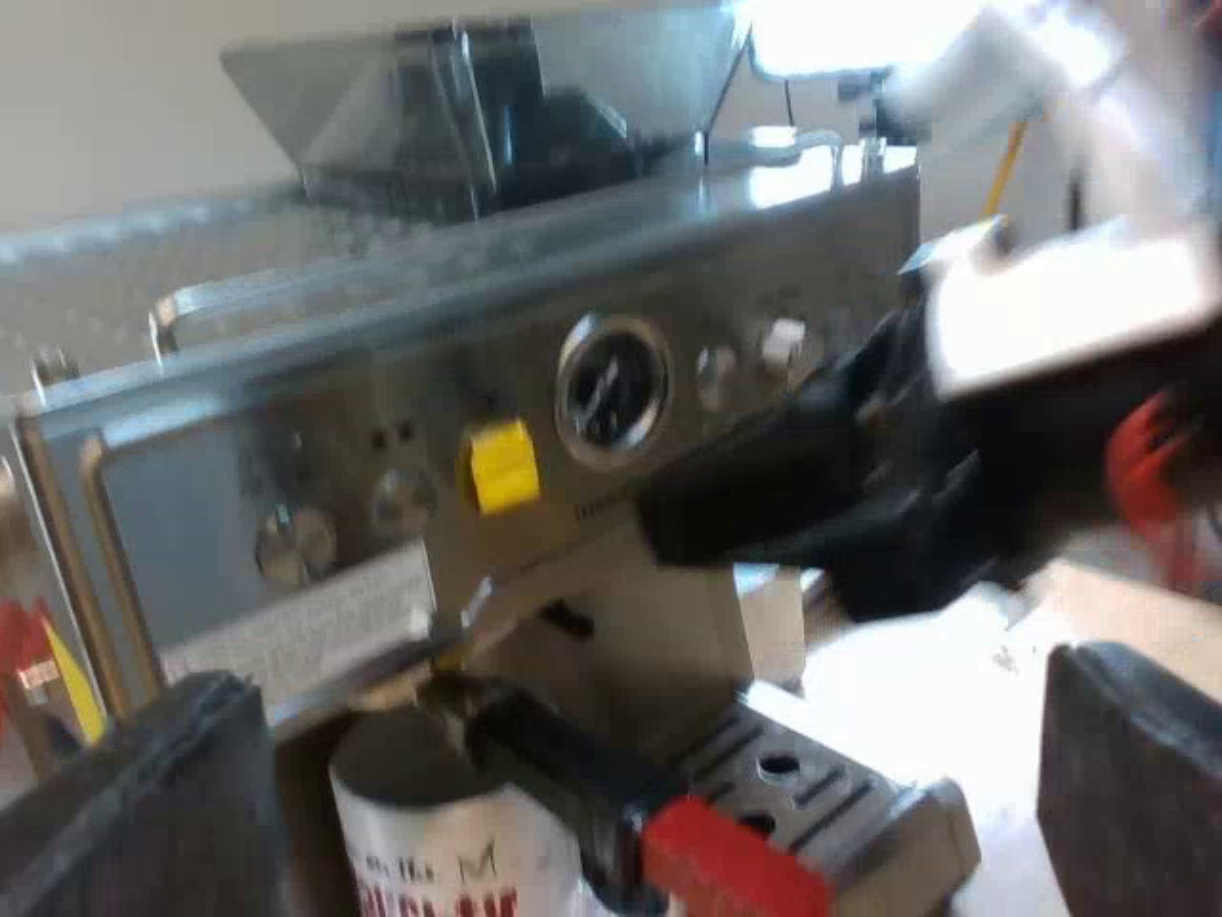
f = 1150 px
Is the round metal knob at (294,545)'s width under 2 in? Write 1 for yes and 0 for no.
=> 1
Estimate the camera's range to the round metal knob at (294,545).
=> 272 mm.
